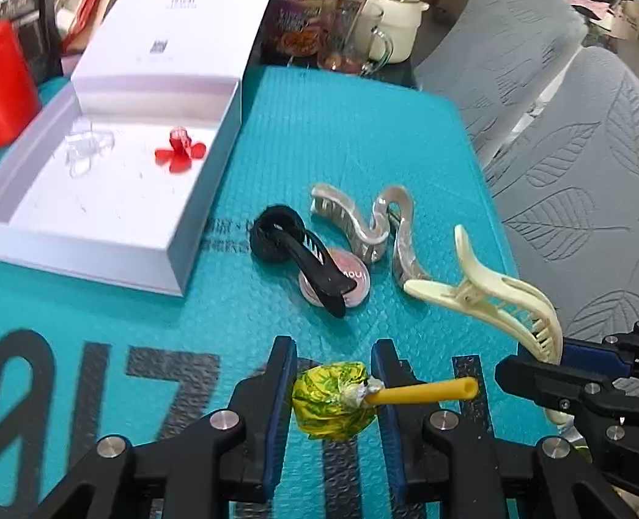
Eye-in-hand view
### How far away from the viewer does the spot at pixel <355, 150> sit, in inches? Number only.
15.6

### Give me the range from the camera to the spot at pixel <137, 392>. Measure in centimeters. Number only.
23.1

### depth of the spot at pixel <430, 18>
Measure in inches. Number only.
108.7

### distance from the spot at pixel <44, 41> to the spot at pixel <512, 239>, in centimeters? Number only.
72.1

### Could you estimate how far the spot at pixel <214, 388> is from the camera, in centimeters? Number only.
24.2

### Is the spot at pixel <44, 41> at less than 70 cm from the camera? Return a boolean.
True

